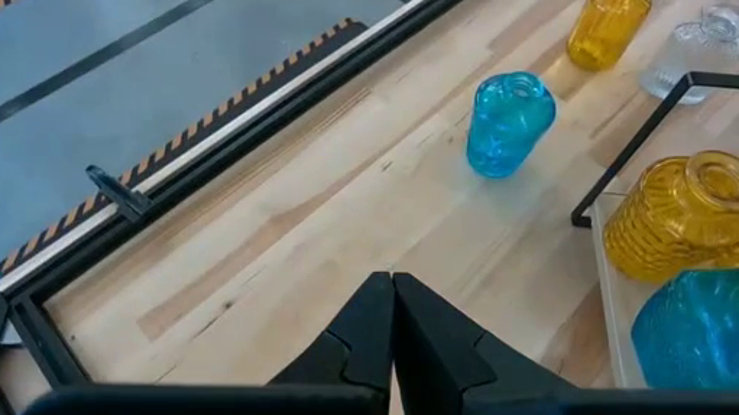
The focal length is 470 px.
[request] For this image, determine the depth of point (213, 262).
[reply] ~1.3 feet
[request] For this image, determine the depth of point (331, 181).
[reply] ~1.5 feet
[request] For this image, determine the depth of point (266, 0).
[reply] ~6.2 feet
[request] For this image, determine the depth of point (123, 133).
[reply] ~5.1 feet
